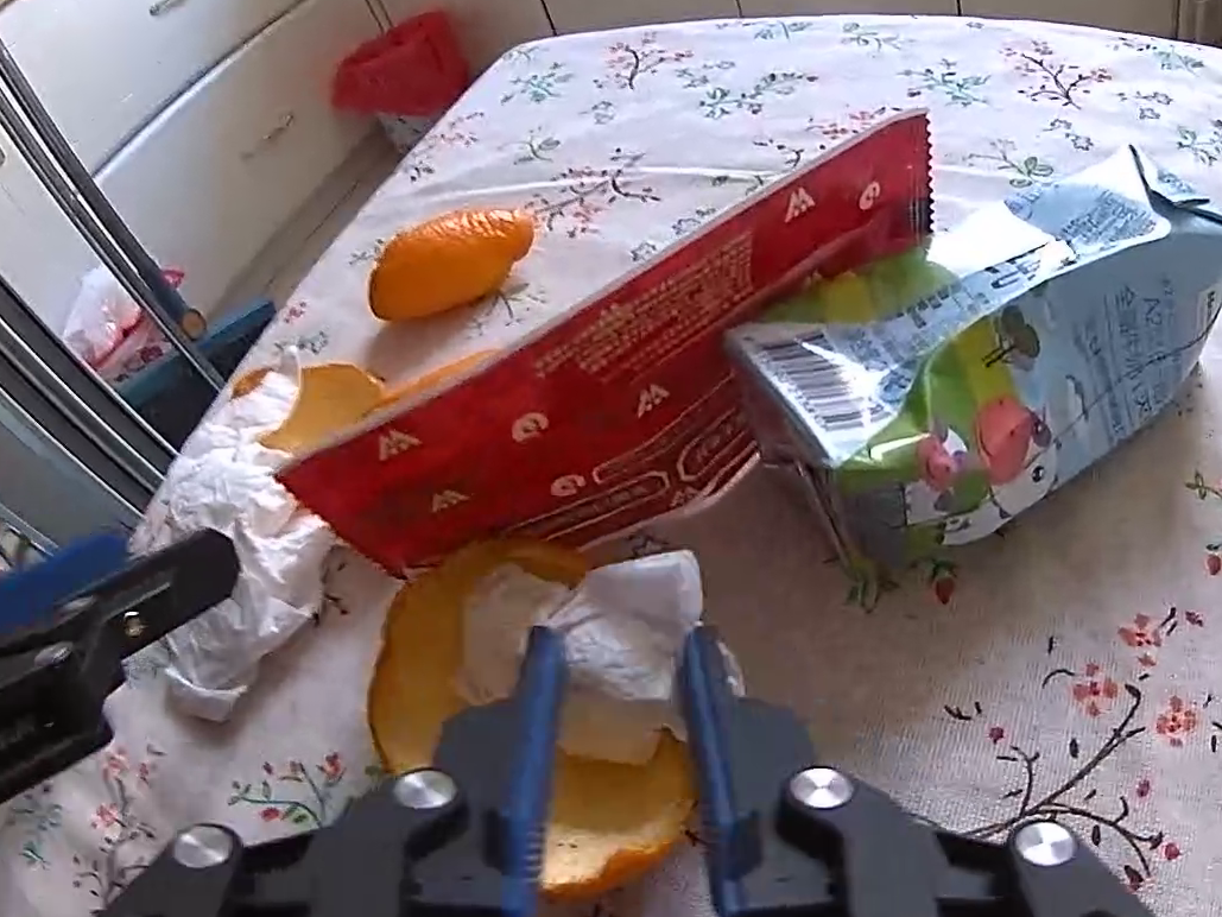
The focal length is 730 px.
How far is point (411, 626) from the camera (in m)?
0.14
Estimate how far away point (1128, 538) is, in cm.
13.3
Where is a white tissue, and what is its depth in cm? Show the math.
Position in the image: (626, 624)
Opposite edges: (567, 752), (587, 575)
Apparent size = √((587 − 567)² + (752 − 575)²) = 178 px
Physical size ≈ 3.2 cm
Distance from the camera = focal length × physical size / apparent size = 730 × 3.2 / 178 = 13.1 cm
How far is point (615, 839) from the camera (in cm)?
11.0
